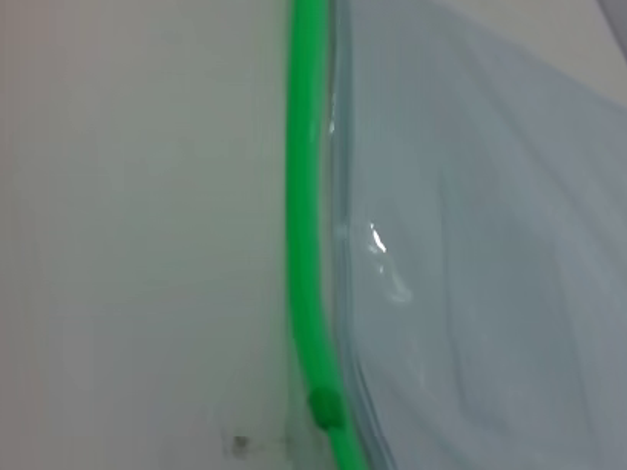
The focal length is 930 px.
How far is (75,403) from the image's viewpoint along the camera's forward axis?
8.30 inches

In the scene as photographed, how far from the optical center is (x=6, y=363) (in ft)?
0.67

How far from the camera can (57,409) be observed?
0.681 ft

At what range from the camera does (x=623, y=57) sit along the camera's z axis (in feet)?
1.67

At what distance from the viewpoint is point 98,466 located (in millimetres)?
208

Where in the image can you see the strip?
(325,407)

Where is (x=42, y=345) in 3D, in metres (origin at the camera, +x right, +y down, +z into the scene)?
(-0.063, 0.026, 0.212)

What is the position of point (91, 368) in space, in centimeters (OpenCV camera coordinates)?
(-5.2, 3.2, 21.7)

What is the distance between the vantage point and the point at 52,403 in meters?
0.21

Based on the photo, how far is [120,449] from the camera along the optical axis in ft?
0.70

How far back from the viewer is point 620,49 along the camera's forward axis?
51.0 cm

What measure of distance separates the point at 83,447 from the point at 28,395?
0.056 ft
